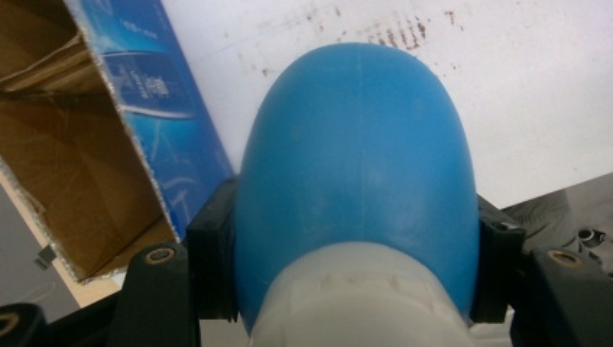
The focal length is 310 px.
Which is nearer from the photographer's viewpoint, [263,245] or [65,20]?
[263,245]

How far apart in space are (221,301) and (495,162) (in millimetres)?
399

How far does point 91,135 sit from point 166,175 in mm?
132

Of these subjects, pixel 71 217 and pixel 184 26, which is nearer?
pixel 71 217

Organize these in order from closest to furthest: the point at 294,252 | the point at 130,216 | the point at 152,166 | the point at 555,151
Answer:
the point at 294,252 < the point at 152,166 < the point at 130,216 < the point at 555,151

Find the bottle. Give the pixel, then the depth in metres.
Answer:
(357, 166), 0.069 metres

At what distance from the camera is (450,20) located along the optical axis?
13.54 inches

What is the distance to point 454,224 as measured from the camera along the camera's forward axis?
7.2 centimetres

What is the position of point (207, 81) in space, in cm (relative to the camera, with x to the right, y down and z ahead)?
(-11.5, -10.6, 36.1)

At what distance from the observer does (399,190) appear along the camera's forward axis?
0.225 ft

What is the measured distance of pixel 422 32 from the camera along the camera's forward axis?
34.7 centimetres

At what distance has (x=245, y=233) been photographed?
0.250 feet

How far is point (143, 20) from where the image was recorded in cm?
28.1

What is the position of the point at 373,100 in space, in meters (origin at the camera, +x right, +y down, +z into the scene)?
(0.016, -0.018, 0.075)

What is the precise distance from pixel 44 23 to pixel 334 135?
36.9 cm

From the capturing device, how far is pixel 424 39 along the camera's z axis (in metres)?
0.349

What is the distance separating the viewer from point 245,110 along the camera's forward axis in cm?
37.0

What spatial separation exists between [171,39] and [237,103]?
0.094 metres
